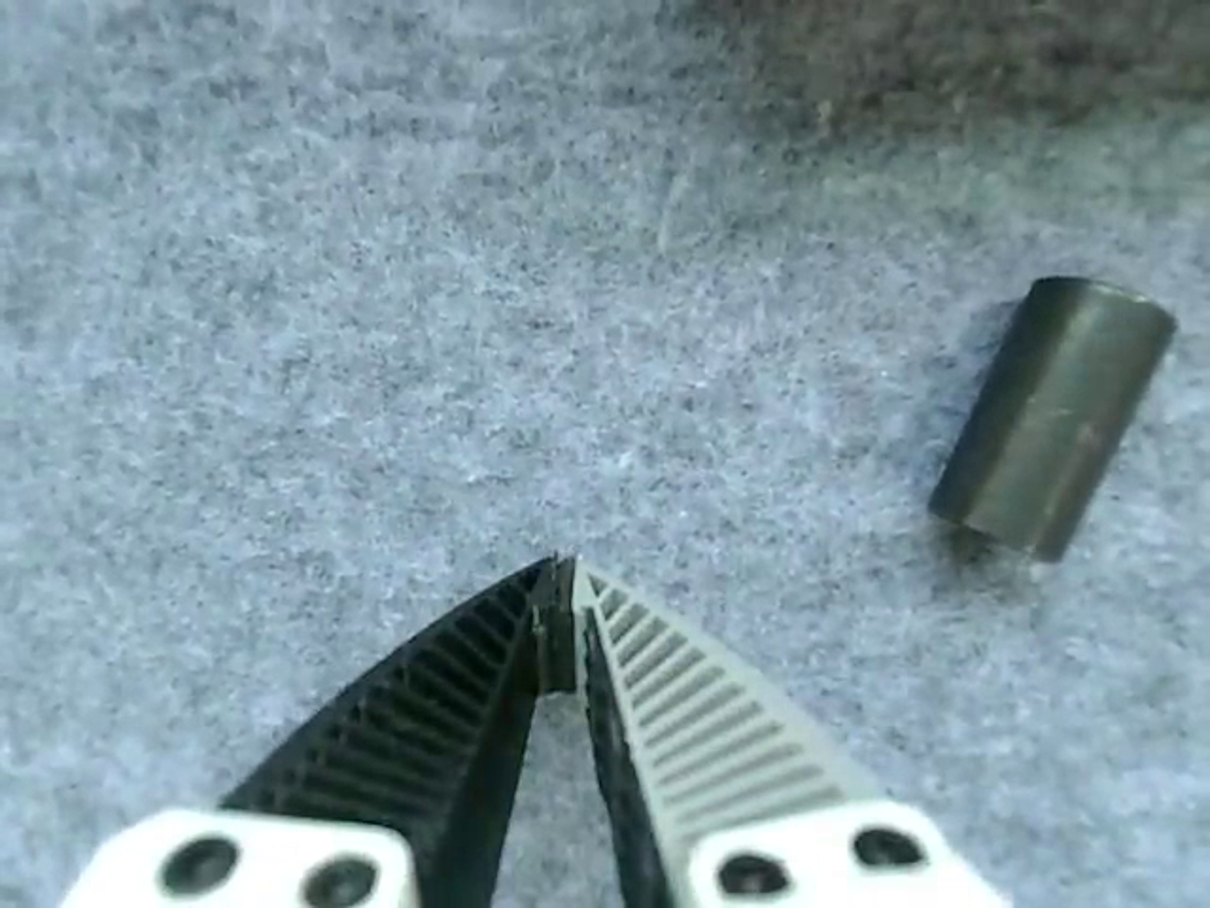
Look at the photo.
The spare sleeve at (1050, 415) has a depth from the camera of 10.2 centimetres.
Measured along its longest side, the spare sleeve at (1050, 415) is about 3.2 centimetres.
